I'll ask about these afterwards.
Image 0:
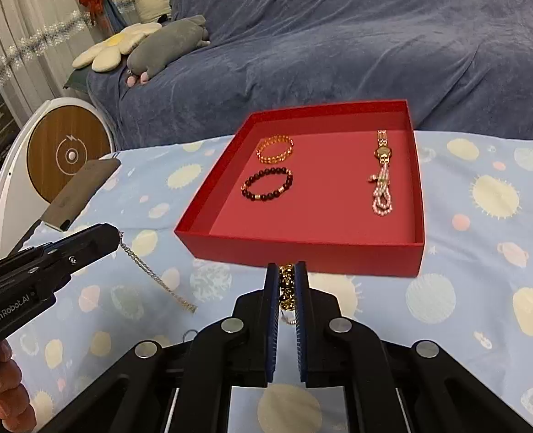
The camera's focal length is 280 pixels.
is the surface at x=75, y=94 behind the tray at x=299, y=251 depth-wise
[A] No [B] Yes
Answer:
B
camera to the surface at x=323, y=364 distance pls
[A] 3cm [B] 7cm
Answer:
B
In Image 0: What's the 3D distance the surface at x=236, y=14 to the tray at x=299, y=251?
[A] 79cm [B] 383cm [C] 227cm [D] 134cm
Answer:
D
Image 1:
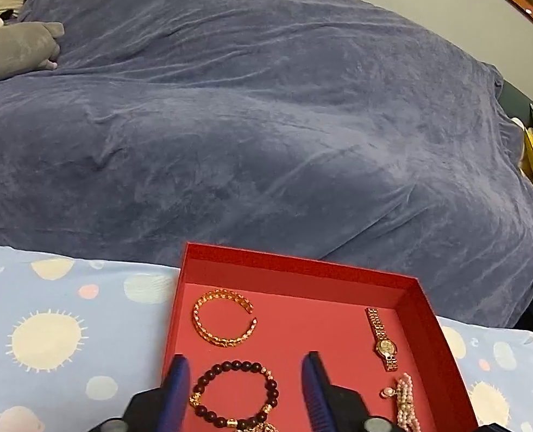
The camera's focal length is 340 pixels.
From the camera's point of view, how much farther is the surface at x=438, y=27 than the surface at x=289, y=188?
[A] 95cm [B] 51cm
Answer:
B
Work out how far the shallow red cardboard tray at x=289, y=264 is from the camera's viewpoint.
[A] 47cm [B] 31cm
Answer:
B
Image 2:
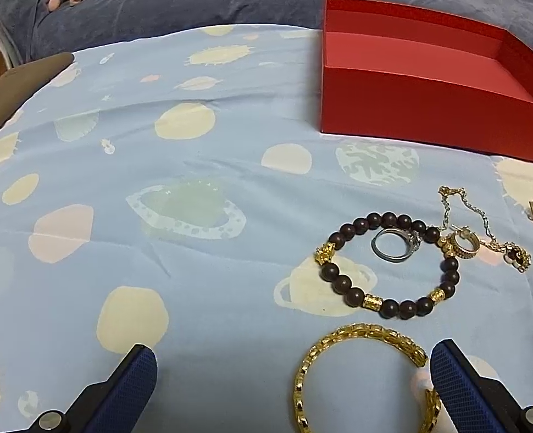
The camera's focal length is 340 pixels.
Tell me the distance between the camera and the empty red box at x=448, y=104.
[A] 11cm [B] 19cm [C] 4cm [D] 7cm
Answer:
B
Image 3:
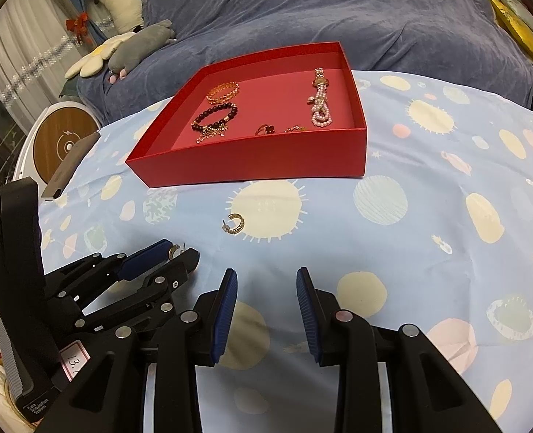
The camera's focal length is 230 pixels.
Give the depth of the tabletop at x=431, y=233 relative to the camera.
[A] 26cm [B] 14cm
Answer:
B
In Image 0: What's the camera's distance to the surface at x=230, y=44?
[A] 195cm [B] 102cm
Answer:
B
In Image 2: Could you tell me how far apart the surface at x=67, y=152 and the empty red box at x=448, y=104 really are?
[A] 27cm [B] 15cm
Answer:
A
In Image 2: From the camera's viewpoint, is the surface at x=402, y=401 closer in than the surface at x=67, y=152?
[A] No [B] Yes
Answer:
B
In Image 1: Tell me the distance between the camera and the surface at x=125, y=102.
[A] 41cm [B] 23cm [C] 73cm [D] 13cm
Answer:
C
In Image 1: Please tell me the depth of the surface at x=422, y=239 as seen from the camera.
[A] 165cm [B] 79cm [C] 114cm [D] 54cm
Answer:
B
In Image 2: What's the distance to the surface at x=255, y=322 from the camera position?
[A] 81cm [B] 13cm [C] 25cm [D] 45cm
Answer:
B
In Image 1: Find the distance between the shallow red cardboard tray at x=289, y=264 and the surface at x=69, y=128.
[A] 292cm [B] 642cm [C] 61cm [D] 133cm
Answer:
C
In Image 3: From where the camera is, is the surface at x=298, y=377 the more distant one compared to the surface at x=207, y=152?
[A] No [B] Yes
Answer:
A
